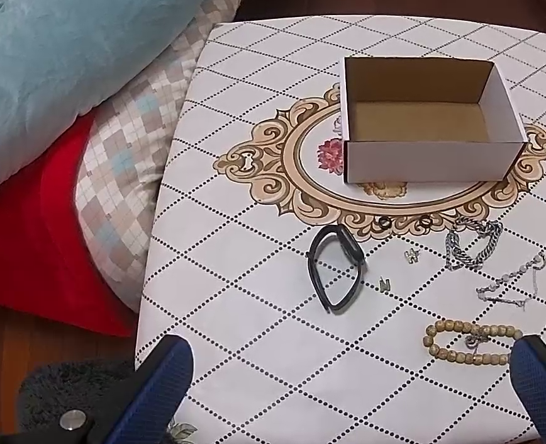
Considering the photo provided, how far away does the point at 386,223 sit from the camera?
1.210 ft

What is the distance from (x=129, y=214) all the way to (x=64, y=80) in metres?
0.175

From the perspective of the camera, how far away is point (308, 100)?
454 mm

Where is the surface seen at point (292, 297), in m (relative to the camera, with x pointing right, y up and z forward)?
(0.017, -0.070, 0.353)

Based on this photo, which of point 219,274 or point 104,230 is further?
point 104,230

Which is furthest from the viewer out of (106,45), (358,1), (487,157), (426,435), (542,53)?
(358,1)

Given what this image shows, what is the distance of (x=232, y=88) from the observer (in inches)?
19.07

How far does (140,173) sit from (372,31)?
0.373 meters

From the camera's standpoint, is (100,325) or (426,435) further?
(100,325)

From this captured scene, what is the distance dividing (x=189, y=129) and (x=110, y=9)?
194mm

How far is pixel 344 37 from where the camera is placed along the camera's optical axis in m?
0.502

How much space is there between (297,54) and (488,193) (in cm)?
31.1

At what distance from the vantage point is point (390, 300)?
1.099 ft

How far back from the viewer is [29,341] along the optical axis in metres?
0.900

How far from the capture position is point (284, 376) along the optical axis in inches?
12.67

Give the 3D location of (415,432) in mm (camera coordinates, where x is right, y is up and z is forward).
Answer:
(114, -182, 280)

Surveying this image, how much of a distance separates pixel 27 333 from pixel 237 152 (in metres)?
0.909

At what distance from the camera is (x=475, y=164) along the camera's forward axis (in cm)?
34.2

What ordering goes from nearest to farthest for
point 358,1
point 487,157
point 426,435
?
point 426,435 → point 487,157 → point 358,1

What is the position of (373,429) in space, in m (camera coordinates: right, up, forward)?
(0.079, -0.178, 0.288)

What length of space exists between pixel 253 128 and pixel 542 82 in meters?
0.406

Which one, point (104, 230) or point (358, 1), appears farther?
point (358, 1)

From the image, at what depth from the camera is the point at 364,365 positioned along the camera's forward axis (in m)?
0.314
